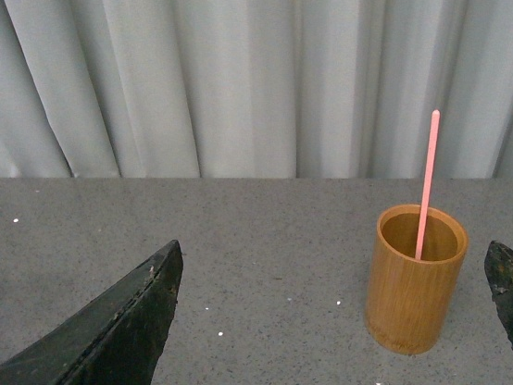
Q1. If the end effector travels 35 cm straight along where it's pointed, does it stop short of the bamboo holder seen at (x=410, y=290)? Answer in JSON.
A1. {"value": false}

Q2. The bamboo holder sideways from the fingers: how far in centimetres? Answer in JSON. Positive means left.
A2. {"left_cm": -9.2}

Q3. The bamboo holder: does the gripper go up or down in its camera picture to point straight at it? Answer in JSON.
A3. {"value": "down"}

